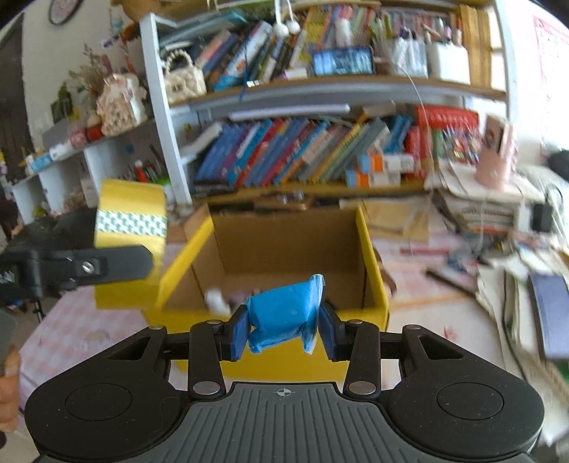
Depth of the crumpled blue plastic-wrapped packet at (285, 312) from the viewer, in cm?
12.0

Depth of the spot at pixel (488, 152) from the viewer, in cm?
42.6

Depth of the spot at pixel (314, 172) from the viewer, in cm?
71.0

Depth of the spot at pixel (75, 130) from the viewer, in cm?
68.1

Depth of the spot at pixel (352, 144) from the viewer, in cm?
65.2

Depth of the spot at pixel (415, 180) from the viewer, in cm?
64.2

